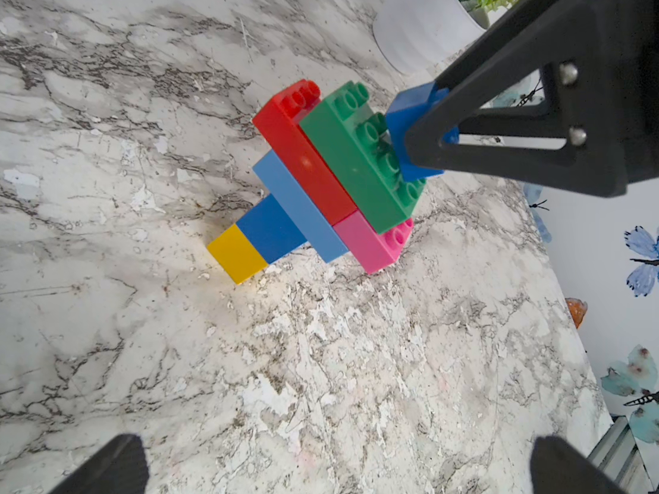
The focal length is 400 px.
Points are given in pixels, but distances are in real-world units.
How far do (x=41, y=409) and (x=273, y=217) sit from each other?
0.436ft

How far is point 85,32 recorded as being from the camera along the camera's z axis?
0.254 m

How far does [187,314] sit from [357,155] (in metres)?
0.143

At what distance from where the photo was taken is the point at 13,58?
220 millimetres

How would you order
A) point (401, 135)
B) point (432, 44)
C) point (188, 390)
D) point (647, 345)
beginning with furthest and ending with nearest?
point (647, 345)
point (432, 44)
point (188, 390)
point (401, 135)

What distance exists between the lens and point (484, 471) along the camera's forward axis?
379mm

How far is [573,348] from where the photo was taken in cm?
61.2

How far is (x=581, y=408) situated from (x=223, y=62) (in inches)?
23.83

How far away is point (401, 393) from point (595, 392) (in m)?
0.449

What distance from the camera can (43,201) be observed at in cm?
20.9

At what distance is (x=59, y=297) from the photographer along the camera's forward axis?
7.92 inches

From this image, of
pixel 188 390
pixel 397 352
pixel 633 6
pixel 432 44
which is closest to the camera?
pixel 633 6

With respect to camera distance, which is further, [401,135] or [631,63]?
[401,135]

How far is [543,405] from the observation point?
496mm

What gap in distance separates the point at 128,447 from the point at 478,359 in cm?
40.1

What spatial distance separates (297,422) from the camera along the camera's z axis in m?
0.268

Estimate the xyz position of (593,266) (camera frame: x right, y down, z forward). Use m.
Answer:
(0.478, 0.031, 0.720)

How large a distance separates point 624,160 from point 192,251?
0.225 metres

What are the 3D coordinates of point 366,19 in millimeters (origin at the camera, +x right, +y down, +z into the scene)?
(51, -290, 529)

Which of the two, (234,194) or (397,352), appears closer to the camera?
(234,194)

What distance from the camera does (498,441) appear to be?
407mm

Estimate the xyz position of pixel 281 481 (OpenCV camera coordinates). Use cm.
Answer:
(-2.9, 13.1, 24.9)

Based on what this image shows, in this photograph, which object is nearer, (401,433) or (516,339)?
(401,433)
